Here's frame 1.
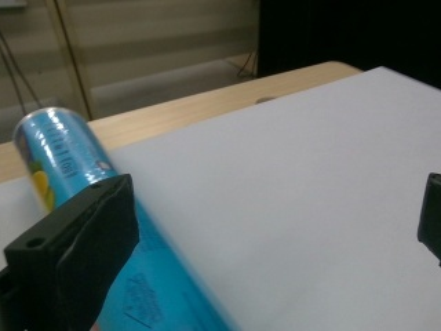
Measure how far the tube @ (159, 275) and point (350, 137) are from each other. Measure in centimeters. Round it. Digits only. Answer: 28
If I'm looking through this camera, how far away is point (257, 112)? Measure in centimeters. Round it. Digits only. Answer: 38
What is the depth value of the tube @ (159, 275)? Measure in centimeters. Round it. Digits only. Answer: 16
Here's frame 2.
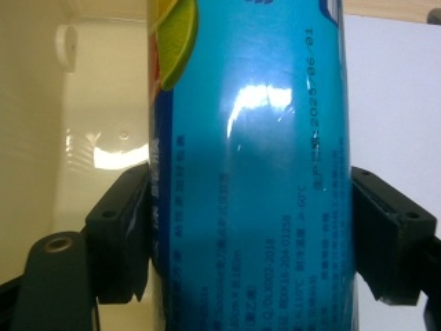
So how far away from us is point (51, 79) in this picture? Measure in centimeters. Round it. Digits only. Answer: 31
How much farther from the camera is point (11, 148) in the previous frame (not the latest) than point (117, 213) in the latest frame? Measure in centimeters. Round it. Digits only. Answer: 28
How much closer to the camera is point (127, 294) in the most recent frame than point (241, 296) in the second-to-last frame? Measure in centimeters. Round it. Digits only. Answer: 12
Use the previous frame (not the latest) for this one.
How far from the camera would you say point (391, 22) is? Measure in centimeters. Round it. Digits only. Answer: 81
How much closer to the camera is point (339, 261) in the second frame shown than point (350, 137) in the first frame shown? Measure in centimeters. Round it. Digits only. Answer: 27
